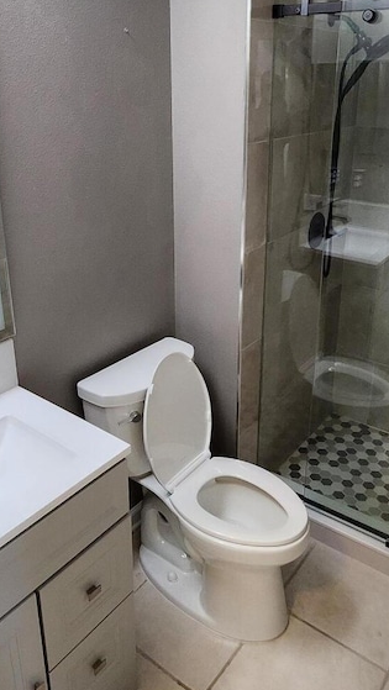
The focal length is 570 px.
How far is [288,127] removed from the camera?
1.99 metres

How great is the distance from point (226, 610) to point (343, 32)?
204 centimetres

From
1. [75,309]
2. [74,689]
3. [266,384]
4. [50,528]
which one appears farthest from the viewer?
[266,384]

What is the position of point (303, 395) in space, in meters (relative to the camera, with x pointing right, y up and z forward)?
(0.48, -0.20, 2.61)

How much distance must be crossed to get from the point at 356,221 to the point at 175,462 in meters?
1.27

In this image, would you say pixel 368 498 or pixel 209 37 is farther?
pixel 368 498

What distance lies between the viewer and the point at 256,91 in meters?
1.76

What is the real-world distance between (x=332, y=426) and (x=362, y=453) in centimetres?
20

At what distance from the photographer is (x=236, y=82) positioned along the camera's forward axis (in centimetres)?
172

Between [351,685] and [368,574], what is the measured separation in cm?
44

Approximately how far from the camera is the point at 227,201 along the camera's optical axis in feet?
6.23

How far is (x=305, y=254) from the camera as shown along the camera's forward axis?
234 cm

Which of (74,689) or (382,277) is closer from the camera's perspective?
(74,689)

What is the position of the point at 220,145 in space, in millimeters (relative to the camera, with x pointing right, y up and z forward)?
(87, 683, 1836)

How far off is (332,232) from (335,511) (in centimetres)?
112

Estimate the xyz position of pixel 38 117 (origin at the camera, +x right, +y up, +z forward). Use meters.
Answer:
(-0.43, 0.63, 1.46)

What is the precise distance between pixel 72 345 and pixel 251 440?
0.91 m

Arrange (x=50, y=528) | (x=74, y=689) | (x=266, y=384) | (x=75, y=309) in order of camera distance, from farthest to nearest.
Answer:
(x=266, y=384), (x=75, y=309), (x=74, y=689), (x=50, y=528)

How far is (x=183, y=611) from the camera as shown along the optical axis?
200cm

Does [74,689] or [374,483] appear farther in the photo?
[374,483]

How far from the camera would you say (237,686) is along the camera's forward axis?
1774mm

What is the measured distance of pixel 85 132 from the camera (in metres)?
1.60

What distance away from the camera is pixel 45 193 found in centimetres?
155
